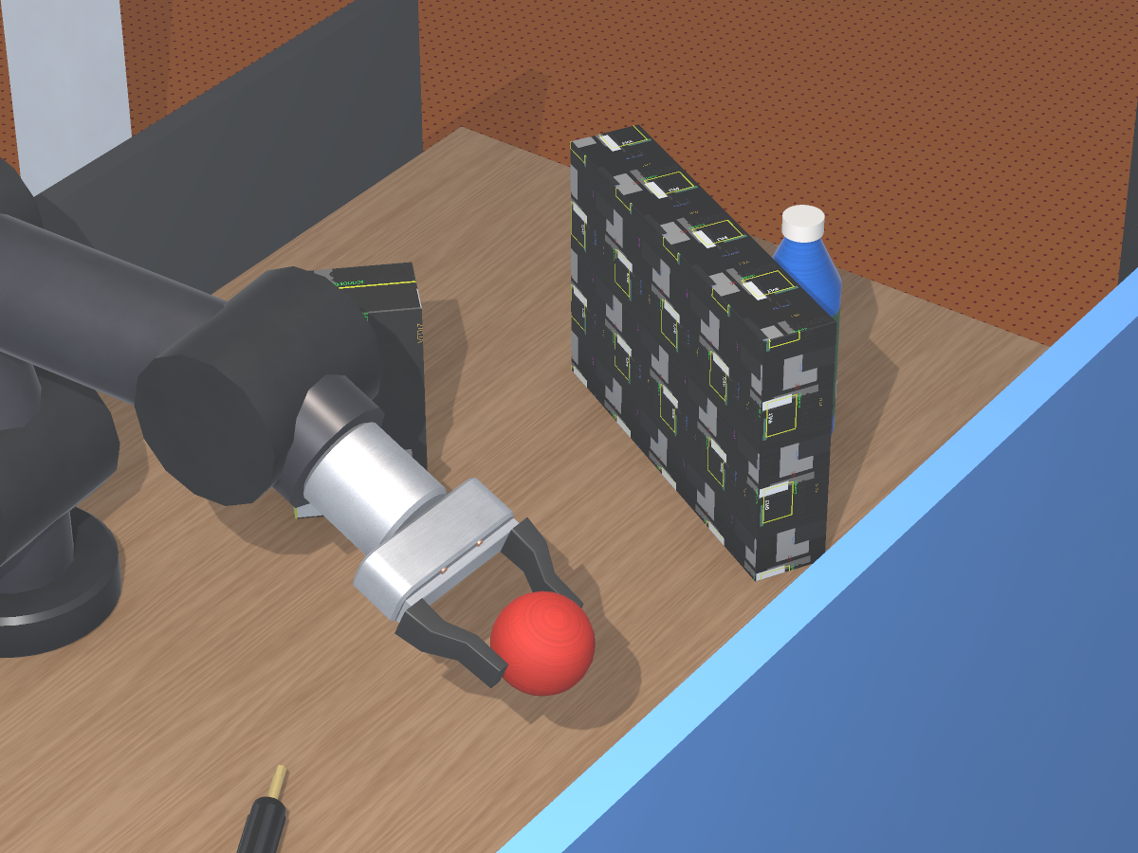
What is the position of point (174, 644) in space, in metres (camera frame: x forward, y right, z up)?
(2.317, -0.269, -0.149)

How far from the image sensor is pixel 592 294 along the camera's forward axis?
250.7 cm

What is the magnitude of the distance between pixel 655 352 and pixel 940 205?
1824 mm

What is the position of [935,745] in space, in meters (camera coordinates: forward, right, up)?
(1.556, 0.168, -0.146)

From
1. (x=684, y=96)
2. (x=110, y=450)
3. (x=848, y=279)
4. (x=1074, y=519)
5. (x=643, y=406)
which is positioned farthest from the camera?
(x=684, y=96)

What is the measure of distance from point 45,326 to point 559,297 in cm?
60.9

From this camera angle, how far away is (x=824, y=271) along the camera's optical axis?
7.973 ft

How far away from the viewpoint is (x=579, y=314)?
253.9cm

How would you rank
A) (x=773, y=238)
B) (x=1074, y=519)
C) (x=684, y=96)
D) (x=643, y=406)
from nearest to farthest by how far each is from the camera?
(x=1074, y=519) → (x=643, y=406) → (x=773, y=238) → (x=684, y=96)

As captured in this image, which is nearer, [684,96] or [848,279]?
[848,279]

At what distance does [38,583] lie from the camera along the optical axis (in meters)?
2.309

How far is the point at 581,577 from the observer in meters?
2.376

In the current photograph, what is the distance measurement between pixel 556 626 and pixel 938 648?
0.574 m

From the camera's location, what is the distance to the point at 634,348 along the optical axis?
245.9cm

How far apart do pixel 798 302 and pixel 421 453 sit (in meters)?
0.305

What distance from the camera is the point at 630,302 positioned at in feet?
8.021

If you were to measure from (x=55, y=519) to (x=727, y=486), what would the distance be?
0.465 metres

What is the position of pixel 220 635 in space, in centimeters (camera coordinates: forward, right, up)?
(232.5, -23.9, -14.3)

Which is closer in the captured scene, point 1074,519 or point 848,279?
point 1074,519

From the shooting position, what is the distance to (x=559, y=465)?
2485mm

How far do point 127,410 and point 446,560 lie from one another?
52.8 cm

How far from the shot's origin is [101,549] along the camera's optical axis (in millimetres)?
2347
